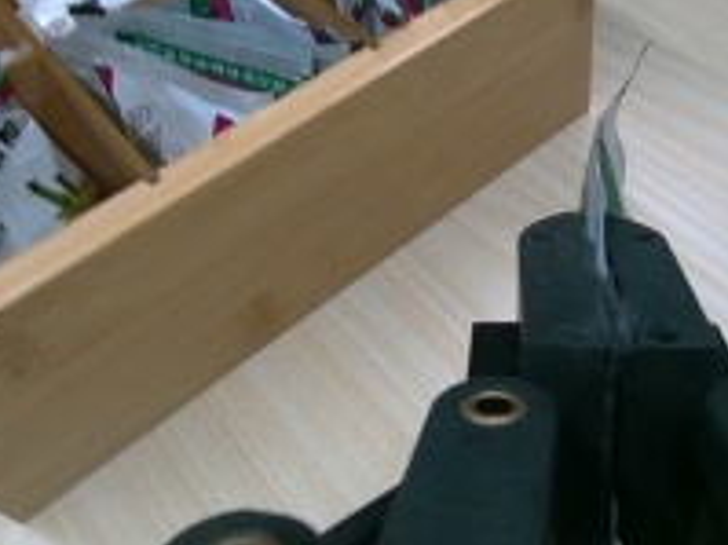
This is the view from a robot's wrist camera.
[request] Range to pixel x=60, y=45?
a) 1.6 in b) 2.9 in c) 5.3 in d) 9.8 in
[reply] d)
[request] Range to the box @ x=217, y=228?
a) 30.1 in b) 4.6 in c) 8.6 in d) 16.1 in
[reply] c)
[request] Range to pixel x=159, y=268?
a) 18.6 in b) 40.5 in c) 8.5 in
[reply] c)
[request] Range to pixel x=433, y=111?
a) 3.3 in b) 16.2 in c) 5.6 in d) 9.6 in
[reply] d)
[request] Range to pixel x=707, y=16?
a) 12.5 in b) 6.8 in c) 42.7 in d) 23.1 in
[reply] a)
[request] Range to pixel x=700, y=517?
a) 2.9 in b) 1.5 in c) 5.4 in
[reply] a)
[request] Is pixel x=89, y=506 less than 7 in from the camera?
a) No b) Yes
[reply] a)
